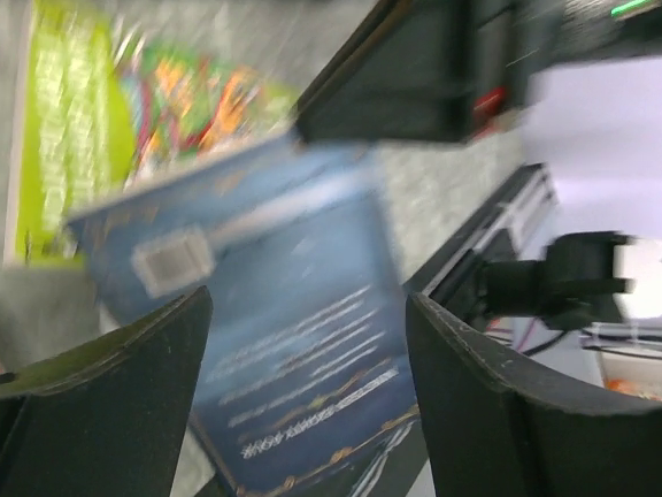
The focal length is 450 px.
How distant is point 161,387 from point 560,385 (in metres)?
0.086

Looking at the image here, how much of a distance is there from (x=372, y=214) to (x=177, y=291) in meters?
0.105

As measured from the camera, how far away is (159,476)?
0.107 metres

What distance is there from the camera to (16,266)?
0.698 feet

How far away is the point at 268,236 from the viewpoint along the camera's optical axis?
0.221 m

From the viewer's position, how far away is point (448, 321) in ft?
0.373

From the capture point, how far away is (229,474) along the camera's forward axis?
263 millimetres

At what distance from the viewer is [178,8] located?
28.6 centimetres

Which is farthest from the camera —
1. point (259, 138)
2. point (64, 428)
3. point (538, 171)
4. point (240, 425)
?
point (538, 171)

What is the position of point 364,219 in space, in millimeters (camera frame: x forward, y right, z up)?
(237, 18, 15)

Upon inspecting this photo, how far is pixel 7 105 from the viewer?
21.5cm

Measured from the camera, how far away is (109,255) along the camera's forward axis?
7.89 inches

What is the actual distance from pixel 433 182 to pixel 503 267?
0.123 metres

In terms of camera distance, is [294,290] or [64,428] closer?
[64,428]

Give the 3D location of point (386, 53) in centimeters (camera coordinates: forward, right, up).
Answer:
(17.9, 2.2, 7.8)

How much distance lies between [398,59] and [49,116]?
16.1 cm

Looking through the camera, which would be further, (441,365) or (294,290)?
(294,290)

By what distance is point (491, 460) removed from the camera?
7.5cm

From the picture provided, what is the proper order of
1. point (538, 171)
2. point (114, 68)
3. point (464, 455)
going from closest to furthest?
point (464, 455) < point (114, 68) < point (538, 171)

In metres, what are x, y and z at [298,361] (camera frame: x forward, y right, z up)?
(0.251, -0.018, -0.063)

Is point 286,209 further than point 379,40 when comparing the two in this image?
Yes

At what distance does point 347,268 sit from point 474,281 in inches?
11.79

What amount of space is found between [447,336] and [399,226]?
0.334 meters
